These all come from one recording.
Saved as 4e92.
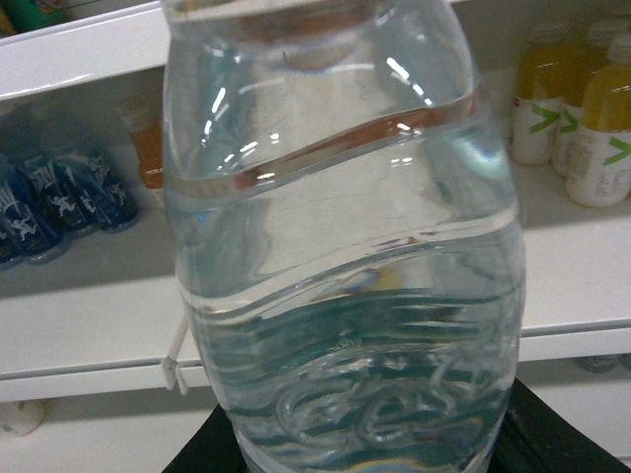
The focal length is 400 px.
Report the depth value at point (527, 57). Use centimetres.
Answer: about 48.7 centimetres
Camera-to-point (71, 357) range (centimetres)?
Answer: about 44.0 centimetres
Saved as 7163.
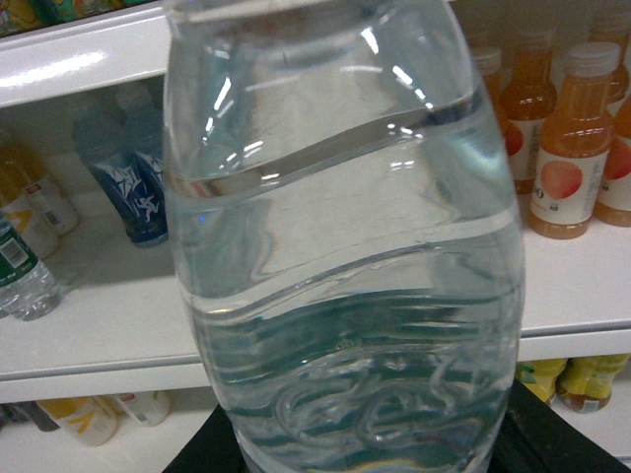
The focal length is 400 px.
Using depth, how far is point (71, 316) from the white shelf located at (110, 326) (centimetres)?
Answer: about 7.2 centimetres
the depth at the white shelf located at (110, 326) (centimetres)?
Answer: about 46.2 centimetres
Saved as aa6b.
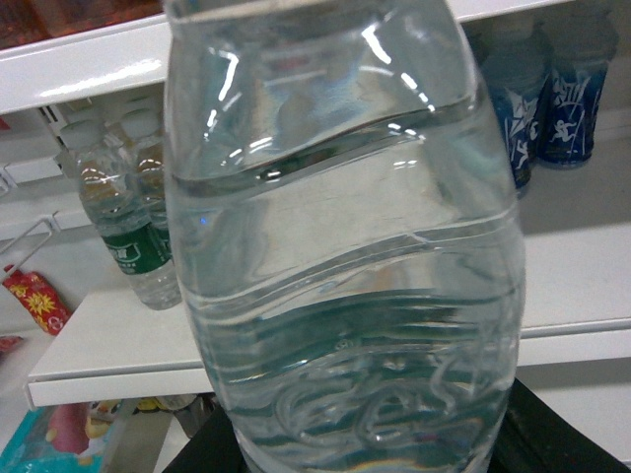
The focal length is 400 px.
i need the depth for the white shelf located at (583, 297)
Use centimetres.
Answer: about 37.3 centimetres
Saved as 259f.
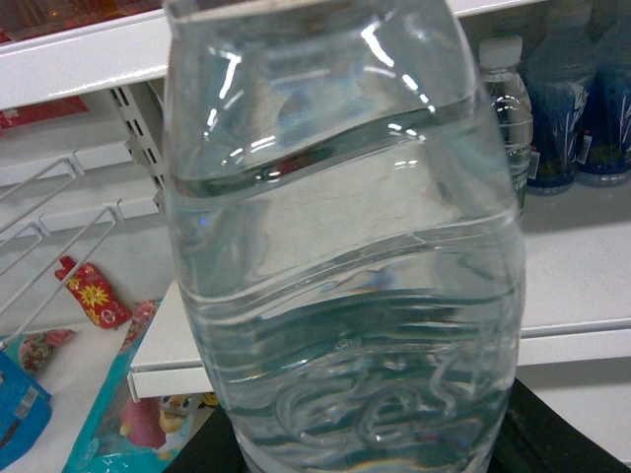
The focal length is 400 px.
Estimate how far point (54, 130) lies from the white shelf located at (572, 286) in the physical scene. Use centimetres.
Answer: about 72.2 centimetres
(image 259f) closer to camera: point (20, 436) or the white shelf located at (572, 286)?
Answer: the white shelf located at (572, 286)
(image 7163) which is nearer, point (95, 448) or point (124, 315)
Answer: point (124, 315)
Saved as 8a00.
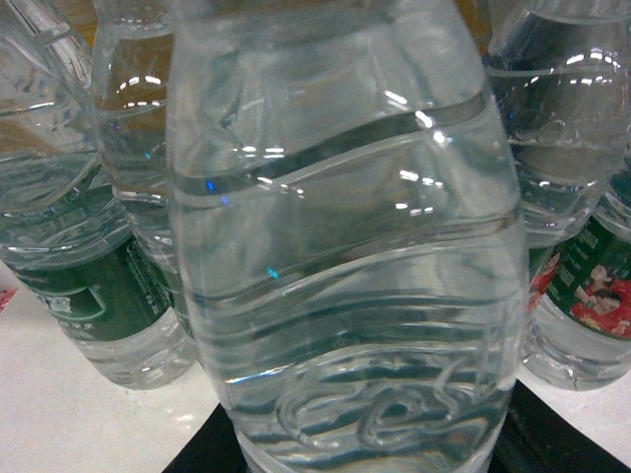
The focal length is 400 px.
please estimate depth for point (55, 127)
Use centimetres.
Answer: about 13.6 centimetres
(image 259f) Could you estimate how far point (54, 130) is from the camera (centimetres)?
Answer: about 59.7 centimetres
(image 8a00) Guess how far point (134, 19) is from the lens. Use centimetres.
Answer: about 11.7 centimetres
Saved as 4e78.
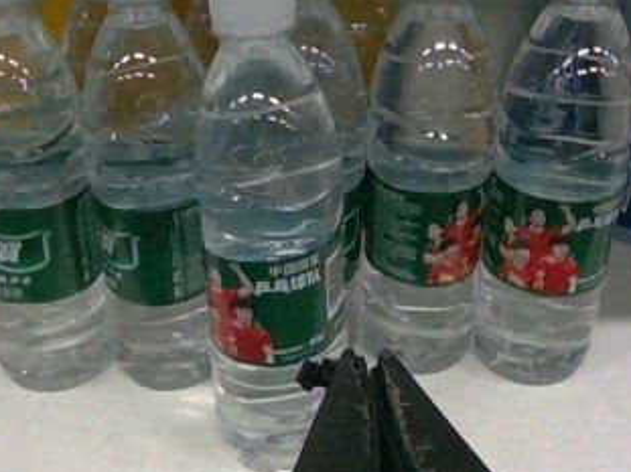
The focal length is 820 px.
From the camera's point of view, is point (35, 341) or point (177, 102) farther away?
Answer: point (35, 341)
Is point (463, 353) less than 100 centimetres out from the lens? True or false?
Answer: true
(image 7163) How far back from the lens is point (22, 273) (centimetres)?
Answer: about 47.0 centimetres
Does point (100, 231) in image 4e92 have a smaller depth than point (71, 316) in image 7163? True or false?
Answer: false
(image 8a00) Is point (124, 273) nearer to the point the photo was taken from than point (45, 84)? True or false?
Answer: false
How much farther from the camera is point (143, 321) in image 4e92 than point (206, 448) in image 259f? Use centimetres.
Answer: 39.9 centimetres
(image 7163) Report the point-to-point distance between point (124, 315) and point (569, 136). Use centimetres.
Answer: about 52.2 centimetres
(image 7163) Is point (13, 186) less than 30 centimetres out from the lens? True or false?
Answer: false
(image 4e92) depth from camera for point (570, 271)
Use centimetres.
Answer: about 40.0 centimetres
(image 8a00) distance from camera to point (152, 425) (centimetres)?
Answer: about 22.5 centimetres
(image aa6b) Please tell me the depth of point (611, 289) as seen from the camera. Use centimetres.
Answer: about 37.5 centimetres
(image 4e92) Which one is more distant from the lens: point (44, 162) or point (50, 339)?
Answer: point (44, 162)
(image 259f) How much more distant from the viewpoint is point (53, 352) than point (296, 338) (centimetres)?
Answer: about 70.6 centimetres
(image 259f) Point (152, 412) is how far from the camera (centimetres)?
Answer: about 58.7 centimetres
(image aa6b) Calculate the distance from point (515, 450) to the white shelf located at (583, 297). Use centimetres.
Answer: about 37.5 centimetres
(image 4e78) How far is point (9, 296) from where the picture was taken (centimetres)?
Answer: about 39.3 centimetres
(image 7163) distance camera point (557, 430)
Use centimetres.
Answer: about 6.5 centimetres
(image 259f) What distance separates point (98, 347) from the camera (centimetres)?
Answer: about 78.4 centimetres
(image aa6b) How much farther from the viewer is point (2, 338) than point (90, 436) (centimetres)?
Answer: about 23.2 centimetres
